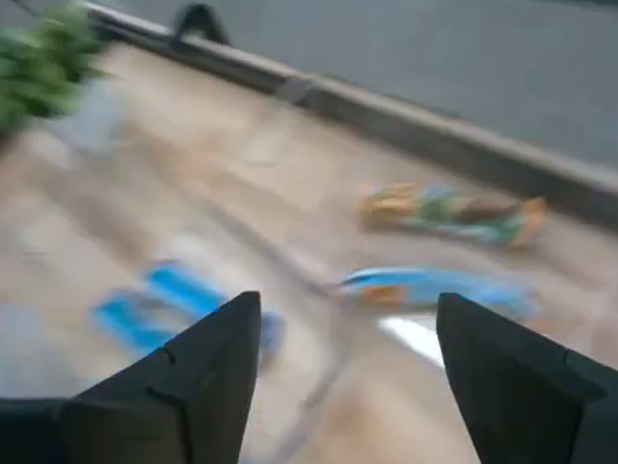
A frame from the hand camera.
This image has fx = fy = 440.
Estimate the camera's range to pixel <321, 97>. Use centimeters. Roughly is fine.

44 cm.

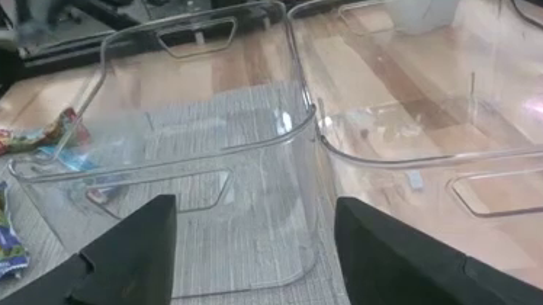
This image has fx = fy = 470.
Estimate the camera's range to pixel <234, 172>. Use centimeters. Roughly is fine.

25 cm.

